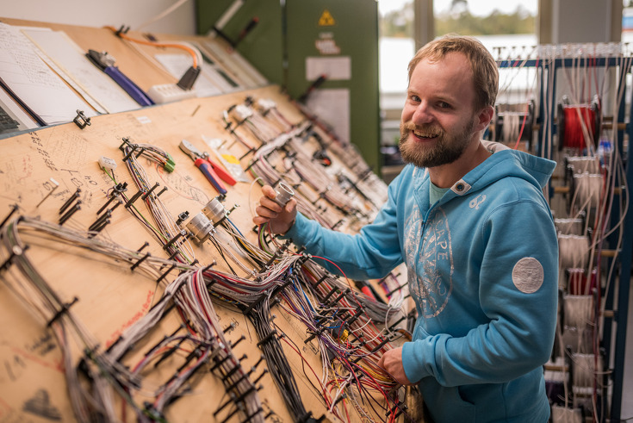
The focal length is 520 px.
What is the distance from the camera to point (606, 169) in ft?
7.44

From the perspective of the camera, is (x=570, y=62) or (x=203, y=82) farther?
(x=203, y=82)

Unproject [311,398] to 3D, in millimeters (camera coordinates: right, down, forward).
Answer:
(-13, 479, 1333)

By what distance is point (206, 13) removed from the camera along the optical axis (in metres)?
3.65

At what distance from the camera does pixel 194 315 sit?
3.98 feet

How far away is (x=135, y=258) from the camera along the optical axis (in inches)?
50.1

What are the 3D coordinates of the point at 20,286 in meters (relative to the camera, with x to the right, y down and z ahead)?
(-0.58, 0.15, 1.02)

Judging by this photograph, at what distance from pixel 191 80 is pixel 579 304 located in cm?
203

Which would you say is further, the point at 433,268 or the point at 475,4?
the point at 475,4

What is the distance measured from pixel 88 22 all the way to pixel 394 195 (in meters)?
1.84

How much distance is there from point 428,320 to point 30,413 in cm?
106

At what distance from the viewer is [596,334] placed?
233cm

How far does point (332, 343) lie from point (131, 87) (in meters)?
1.37

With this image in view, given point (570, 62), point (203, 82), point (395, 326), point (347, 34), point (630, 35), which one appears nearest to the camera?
point (395, 326)

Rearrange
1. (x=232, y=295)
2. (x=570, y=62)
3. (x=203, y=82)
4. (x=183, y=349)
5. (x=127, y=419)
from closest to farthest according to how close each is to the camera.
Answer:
(x=127, y=419) → (x=183, y=349) → (x=232, y=295) → (x=570, y=62) → (x=203, y=82)

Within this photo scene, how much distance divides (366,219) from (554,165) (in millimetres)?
1220

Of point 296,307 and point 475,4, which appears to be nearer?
point 296,307

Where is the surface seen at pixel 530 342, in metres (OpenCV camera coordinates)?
(0.52, 0.32, 1.27)

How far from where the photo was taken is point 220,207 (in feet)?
5.29

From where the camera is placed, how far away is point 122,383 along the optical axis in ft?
3.22

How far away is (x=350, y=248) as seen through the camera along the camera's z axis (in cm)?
181

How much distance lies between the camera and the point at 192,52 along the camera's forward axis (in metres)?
2.52

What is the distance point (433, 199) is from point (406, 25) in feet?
13.5
